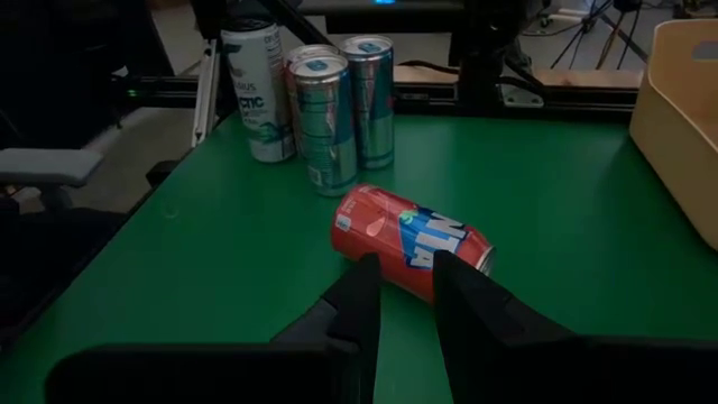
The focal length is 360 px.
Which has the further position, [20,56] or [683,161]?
[20,56]

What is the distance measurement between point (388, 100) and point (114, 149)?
243.4 cm

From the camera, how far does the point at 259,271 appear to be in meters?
0.32

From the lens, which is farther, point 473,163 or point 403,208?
point 473,163

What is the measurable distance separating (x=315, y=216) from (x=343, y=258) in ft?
0.22

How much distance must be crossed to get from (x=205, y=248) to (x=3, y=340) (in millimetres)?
157

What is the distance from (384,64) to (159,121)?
2.58 m

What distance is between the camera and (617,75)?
549 millimetres

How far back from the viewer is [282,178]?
424 mm

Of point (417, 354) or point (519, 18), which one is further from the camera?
point (519, 18)

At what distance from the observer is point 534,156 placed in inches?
16.73

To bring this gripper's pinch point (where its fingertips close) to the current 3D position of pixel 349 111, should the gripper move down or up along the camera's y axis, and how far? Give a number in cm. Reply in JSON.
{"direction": "up", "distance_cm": 10.7}

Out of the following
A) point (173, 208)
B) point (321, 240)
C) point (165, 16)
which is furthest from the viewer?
point (165, 16)

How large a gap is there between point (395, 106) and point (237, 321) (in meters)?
0.36

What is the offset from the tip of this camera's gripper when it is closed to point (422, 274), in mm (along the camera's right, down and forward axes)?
(31, 31, 146)

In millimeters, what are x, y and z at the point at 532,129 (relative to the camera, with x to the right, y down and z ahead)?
(219, -96, 470)

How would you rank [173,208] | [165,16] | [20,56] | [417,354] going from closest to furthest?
1. [417,354]
2. [173,208]
3. [20,56]
4. [165,16]

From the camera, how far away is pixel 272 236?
355mm

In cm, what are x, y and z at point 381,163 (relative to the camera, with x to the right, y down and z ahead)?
(2.1, -4.7, 42.0)

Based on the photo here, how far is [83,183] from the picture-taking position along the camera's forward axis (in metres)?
0.70

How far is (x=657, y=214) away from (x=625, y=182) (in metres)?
0.05

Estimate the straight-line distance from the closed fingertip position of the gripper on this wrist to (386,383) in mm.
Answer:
168

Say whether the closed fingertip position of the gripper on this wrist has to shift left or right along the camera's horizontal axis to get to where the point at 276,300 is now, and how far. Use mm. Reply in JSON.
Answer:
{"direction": "left", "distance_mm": 82}

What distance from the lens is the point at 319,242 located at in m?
0.34

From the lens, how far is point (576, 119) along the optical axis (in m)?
0.48

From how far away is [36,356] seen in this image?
0.27m

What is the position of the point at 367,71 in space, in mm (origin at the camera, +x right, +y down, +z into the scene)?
(4, -128, 351)
